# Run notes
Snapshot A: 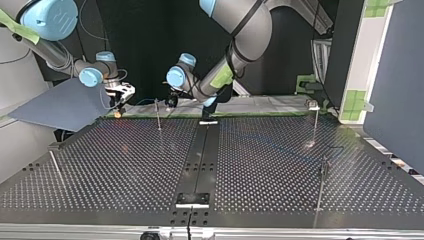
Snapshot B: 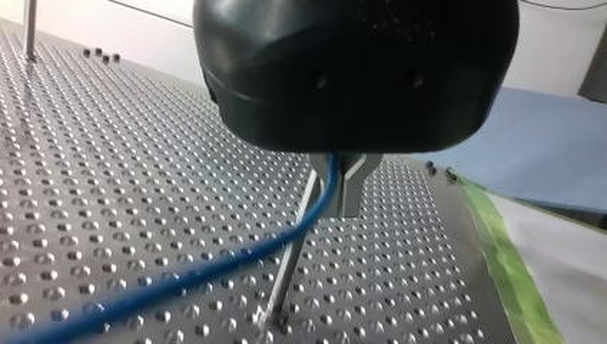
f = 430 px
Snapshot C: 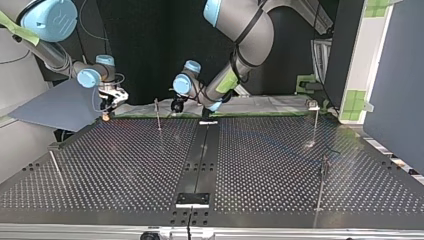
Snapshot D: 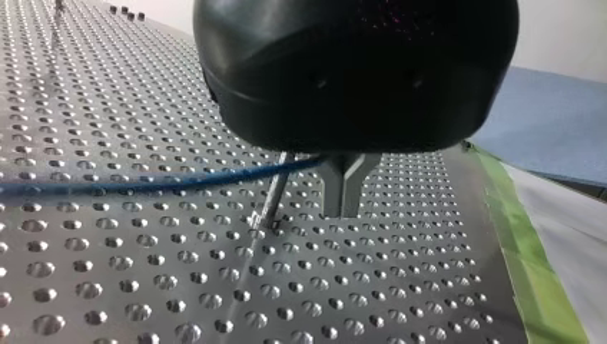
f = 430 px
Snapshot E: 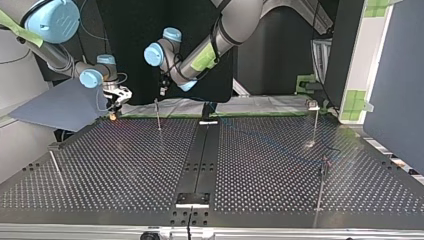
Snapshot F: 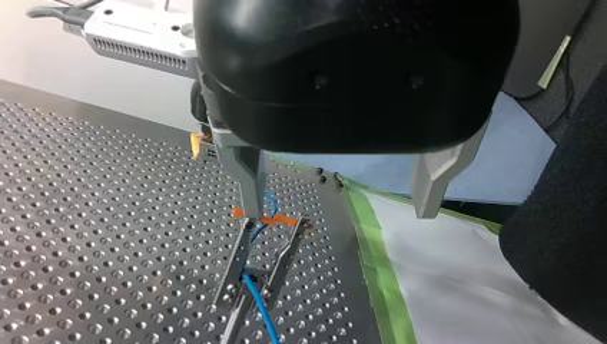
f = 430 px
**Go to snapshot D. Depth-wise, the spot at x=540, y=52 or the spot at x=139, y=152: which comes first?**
The spot at x=139, y=152

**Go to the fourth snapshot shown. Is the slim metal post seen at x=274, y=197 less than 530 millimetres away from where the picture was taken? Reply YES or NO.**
YES

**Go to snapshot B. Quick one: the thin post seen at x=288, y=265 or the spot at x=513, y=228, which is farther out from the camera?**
The spot at x=513, y=228

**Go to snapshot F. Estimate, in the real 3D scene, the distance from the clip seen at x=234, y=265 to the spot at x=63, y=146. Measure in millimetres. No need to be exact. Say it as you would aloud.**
Three hundred eighty-seven millimetres

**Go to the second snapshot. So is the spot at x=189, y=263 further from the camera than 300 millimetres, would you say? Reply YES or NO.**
NO

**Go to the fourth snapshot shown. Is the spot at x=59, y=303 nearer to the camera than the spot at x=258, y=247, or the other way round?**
The spot at x=59, y=303

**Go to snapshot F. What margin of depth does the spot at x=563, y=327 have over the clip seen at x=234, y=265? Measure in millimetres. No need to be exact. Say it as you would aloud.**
Three hundred eighty millimetres

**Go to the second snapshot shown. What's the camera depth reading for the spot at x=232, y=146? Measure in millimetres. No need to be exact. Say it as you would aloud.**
Four hundred sixty-three millimetres

